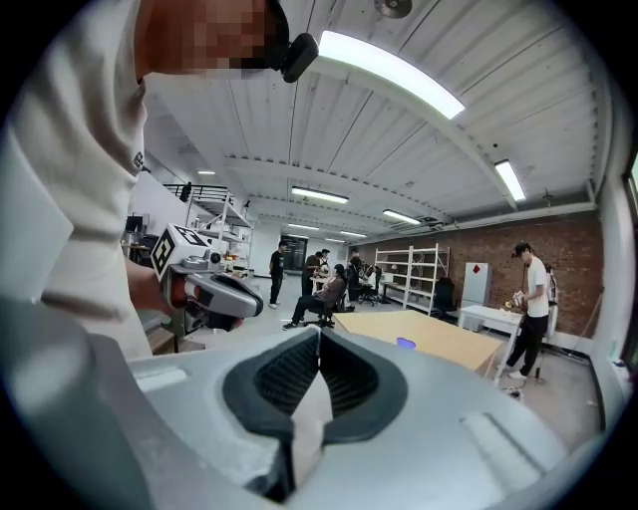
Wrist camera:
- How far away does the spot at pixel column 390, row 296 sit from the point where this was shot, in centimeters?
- Roughly 548.2 cm from the viewpoint.
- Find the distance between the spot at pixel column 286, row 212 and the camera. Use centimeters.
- Depth: 525.4 cm.
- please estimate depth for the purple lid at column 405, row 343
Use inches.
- 28.3 in from the camera.
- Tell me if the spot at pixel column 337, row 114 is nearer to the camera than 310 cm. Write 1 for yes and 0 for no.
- 1
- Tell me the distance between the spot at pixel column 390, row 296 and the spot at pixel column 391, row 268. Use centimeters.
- It's about 111.3 cm.
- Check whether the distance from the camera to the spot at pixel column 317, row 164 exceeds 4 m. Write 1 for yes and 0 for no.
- 0
